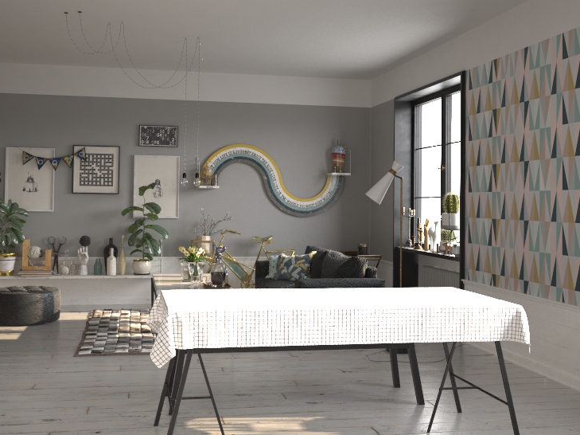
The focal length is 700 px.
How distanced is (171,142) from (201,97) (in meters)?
0.71

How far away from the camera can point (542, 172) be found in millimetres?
5636

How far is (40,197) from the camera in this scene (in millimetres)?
8646

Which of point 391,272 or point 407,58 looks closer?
point 407,58

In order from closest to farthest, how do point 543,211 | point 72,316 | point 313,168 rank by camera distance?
1. point 543,211
2. point 72,316
3. point 313,168

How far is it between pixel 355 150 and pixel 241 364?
178 inches

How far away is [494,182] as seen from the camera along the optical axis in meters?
6.36

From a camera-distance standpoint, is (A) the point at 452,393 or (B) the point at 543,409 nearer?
(B) the point at 543,409

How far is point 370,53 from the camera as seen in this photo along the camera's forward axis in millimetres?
7885

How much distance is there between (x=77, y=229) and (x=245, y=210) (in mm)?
2152

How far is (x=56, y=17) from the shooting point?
6.38 meters

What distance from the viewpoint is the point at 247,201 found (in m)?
9.25

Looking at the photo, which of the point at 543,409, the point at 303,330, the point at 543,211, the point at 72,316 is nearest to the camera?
the point at 303,330

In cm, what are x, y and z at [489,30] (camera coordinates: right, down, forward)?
(182, -171, 643)

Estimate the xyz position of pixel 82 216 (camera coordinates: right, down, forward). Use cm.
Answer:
(-262, -2, 878)

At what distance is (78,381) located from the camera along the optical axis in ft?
16.8

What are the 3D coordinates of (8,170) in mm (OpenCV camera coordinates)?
(-3480, -574, 8551)

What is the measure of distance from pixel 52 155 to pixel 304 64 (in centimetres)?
333

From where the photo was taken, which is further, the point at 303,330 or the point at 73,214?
the point at 73,214

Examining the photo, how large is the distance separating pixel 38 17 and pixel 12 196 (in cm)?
294

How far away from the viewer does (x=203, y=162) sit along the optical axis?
9.10 meters

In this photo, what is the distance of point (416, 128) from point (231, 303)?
5506 mm

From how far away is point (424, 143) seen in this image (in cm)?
875
